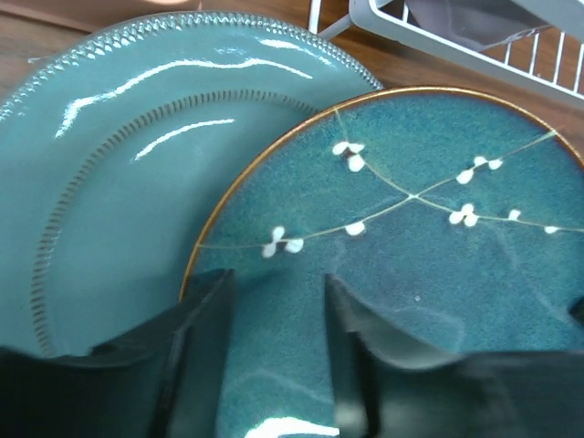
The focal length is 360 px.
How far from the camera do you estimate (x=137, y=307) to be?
14.4cm

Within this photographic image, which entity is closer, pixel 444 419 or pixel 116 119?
pixel 444 419

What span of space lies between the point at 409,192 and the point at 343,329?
3.97 inches

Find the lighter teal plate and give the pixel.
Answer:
(119,182)

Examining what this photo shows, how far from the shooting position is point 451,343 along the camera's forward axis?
18.6cm

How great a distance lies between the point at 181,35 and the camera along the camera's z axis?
118mm

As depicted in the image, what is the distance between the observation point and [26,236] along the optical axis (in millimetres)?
116

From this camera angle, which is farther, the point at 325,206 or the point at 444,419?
the point at 325,206

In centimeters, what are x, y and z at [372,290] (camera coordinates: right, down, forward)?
(3.7, 3.4, 17.8)

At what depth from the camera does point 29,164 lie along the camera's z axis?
10.8 cm

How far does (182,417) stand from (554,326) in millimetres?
196

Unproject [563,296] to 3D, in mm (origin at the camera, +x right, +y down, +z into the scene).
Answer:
(138, 39, 183)

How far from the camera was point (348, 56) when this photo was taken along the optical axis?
0.491 ft

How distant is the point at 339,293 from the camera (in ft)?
0.37

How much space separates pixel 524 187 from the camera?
0.549 ft

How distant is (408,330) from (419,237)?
0.05 m

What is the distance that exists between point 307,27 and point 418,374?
190 millimetres

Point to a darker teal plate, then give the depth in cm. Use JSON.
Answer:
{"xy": [430, 237], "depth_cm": 17.8}

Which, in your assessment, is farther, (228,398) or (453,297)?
(453,297)
